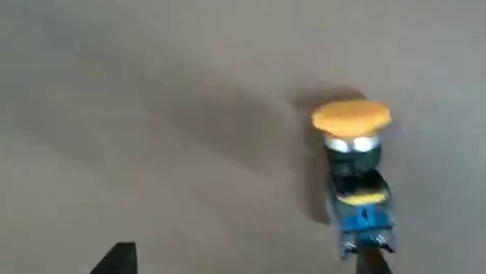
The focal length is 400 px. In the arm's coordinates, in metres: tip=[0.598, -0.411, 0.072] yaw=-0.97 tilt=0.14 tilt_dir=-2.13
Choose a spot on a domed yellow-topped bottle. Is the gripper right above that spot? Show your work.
Domed yellow-topped bottle: pixel (356, 173)
Where the gripper would land: (251, 178)
Gap right in the picture ≈ 0.055 m
Gap up in the picture ≈ 0.011 m
Picture right, in the arm's axes = (cos(yaw), sin(yaw)) = (cos(-0.97), sin(-0.97)) = (0.565, -0.825)
Picture up, in the arm's axes = (-sin(yaw), cos(yaw)) = (0.825, 0.565)
Move = gap right * picture right + gap up * picture up = 0.055 * (0.565, -0.825) + 0.011 * (0.825, 0.565) = (0.040, -0.039) m
Goal = tip + move = (0.598, -0.411) + (0.040, -0.039) = (0.638, -0.450) m
Length of the move = sqrt(0.040^2 + (-0.039)^2) = 0.056 m
Lined up (within 0.02 m)? 0.056 >= 0.02, so no
